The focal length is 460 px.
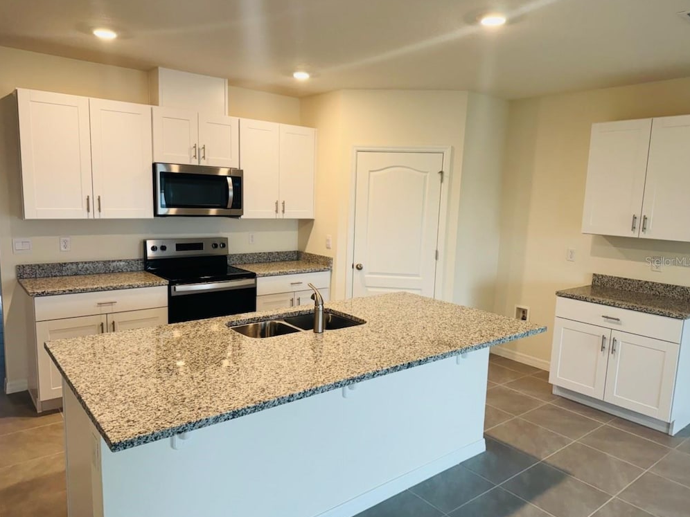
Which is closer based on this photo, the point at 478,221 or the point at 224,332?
the point at 224,332

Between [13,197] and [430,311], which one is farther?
[13,197]

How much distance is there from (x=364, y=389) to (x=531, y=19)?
2.08m

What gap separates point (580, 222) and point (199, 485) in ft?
12.1

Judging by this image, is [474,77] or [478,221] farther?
[478,221]

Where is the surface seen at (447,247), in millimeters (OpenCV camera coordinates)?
(941, -102, 4231)

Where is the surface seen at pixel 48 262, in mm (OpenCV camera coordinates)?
(-2255, 31, 3497)

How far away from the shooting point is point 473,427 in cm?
286

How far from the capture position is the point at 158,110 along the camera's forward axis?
357 cm

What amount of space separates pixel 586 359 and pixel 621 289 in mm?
716

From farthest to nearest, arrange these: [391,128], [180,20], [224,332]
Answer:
1. [391,128]
2. [180,20]
3. [224,332]

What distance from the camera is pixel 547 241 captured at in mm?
4318

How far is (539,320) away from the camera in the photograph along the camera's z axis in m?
4.41

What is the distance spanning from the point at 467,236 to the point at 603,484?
2309 millimetres

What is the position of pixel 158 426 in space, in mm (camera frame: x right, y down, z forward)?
(-523, 472, 1290)

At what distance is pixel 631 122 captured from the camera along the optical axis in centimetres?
343

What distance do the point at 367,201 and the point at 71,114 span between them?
2.42 metres

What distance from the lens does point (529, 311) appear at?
448 cm

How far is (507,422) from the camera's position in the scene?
331 centimetres

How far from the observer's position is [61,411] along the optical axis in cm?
327

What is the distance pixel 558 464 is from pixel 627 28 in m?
2.52

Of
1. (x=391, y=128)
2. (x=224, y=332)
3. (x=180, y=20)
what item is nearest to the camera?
(x=224, y=332)

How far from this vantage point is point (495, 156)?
4477 millimetres
